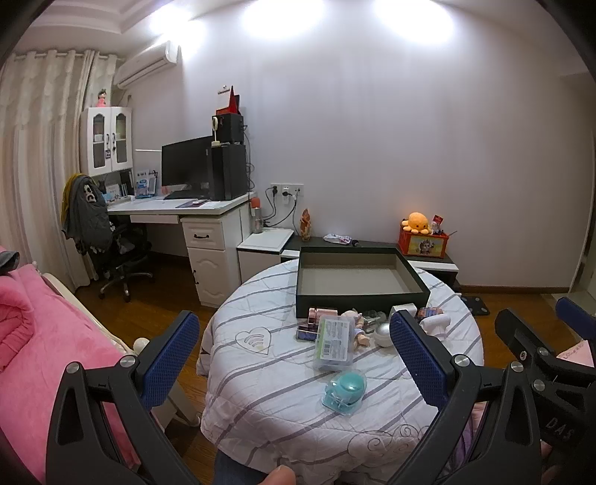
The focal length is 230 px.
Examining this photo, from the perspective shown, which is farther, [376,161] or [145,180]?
[145,180]

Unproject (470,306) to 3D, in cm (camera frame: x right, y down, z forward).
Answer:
(140.4, 47.9, 136.6)

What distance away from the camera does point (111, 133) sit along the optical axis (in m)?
1.530

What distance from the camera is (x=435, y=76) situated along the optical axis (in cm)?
106.4

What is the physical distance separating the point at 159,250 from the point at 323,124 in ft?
6.695

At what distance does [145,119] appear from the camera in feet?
5.544

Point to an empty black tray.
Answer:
(359, 297)

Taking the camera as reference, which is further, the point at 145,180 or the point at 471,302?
the point at 145,180

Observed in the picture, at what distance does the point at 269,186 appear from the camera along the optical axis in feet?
5.492

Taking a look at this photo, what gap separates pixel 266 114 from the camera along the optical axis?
147.3 centimetres

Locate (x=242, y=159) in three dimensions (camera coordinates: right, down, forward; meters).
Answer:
(-0.350, -0.604, 1.508)

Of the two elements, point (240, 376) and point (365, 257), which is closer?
point (240, 376)

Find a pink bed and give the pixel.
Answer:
(40, 335)

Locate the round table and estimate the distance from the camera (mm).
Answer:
(268, 402), 261 mm

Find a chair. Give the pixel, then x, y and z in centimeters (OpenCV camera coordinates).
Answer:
[129,253], at (-134.4, 6.7, 154.8)

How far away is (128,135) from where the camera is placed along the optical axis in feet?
5.763

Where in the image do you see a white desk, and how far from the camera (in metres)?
(178,213), 1.300 metres

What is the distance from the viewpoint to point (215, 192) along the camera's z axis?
1.416 m

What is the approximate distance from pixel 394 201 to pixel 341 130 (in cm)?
62.3

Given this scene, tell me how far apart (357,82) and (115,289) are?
2.600m

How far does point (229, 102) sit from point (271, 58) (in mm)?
528

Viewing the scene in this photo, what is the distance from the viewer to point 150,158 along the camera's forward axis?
6.048 feet

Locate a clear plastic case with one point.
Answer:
(334, 343)
